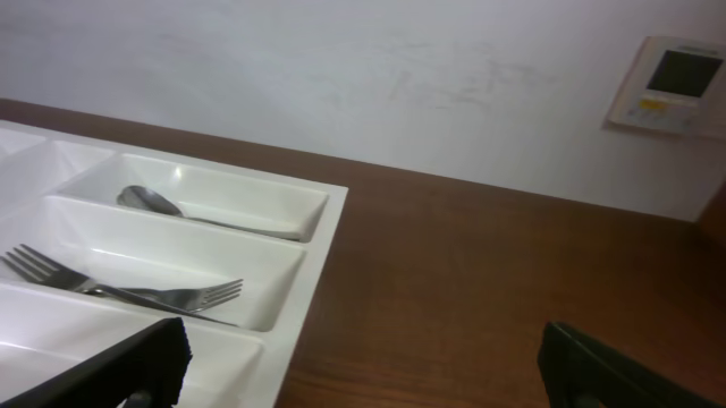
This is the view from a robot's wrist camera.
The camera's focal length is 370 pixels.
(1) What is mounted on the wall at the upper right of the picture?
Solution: A pale panel with a dark screen
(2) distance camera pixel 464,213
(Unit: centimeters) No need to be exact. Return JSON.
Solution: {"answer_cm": 53}
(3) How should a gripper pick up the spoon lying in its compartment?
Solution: Pinch it across its thin handle and lift it straight up, clear of the compartment walls.
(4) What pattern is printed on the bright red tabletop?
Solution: The tabletop is brown, not bright red.
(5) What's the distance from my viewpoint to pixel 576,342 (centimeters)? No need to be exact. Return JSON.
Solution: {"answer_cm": 8}
